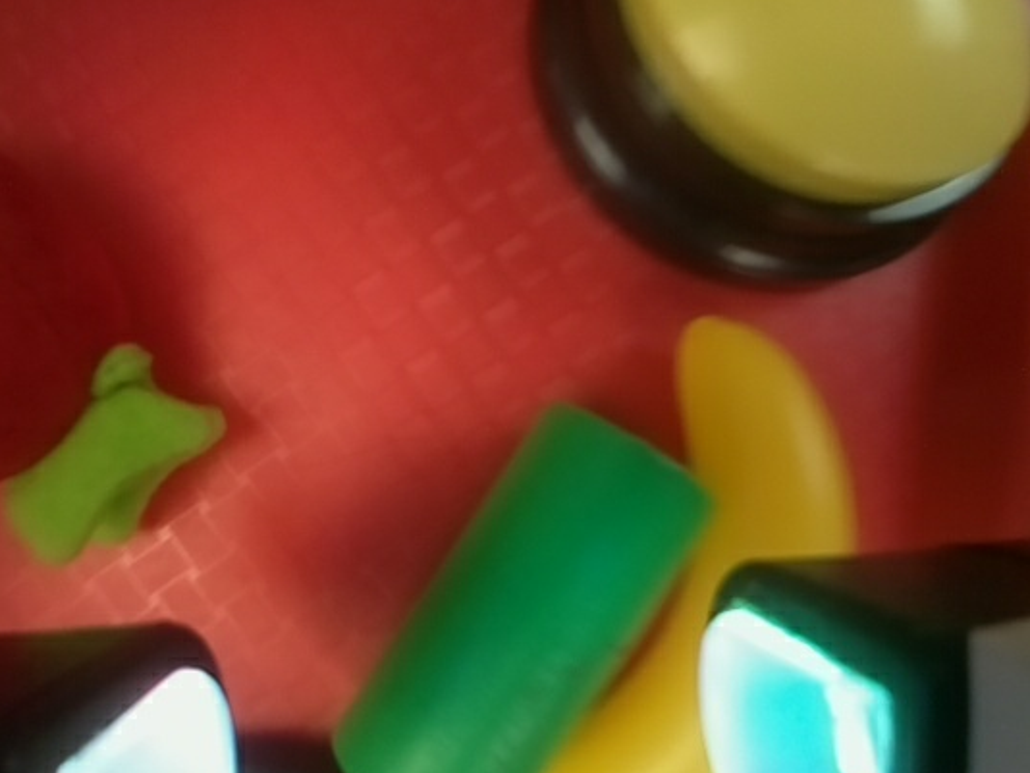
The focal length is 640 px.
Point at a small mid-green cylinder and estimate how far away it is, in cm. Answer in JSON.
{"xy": [523, 629], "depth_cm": 8.6}
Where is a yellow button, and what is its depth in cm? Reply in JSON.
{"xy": [826, 70], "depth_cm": 8.2}
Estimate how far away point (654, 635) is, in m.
0.10
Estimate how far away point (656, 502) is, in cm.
8.7
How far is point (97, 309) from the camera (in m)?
0.09
